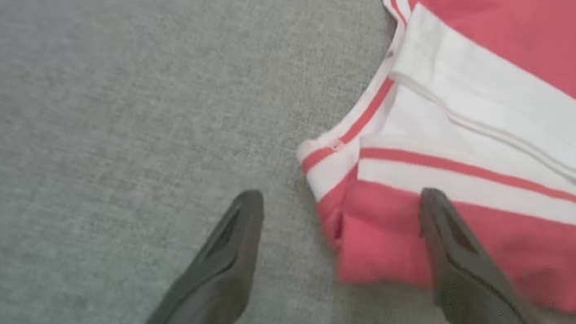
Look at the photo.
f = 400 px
How far off is the spot at (x=309, y=63) from whoever took this picture? Tell me briefly.
Answer:
About 15.5cm from the camera.
How far off is the spot at (x=238, y=302) from whoever took this picture? Tell me briefly.
Answer:
About 8.1cm from the camera.
How far off is the spot at (x=353, y=274) from whoever took this picture? Tell me briefly.
Answer:
About 10.3cm from the camera.
